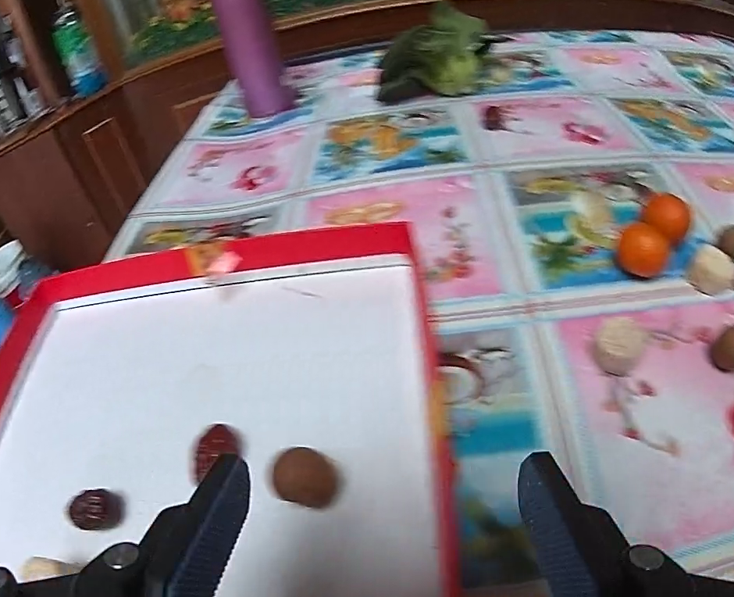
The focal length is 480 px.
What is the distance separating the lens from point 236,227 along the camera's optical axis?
1.159 feet

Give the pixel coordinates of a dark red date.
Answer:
(215, 449)

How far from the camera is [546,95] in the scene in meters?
0.44

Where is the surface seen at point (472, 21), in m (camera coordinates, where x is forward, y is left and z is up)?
(0.446, -0.110, 0.300)

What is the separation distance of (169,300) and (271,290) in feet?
0.23

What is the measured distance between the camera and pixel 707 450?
160mm

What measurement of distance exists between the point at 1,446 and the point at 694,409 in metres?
0.37

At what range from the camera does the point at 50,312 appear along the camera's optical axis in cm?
29.0

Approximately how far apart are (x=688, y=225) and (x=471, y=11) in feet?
3.85

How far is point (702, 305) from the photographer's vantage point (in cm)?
21.6

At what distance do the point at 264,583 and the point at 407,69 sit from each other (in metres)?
0.45

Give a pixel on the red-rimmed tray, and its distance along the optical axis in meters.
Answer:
[422, 324], 0.220 meters

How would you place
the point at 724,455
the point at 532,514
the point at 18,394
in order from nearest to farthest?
the point at 532,514 < the point at 724,455 < the point at 18,394

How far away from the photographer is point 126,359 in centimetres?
25.4

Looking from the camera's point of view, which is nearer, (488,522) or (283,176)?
(488,522)

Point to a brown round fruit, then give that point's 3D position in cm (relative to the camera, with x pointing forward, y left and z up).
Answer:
[306, 477], at (16.6, 2.3, -6.5)

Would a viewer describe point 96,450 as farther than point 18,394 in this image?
No

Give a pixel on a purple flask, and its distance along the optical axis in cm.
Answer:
(240,27), 45.5 cm

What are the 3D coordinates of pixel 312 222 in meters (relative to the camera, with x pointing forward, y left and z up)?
(0.335, 0.038, 0.054)

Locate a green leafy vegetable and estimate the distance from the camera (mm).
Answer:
(437, 51), 417 mm

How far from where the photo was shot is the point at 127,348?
10.27 inches

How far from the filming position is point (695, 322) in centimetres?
21.0

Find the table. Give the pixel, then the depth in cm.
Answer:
(660,137), 35.1 cm
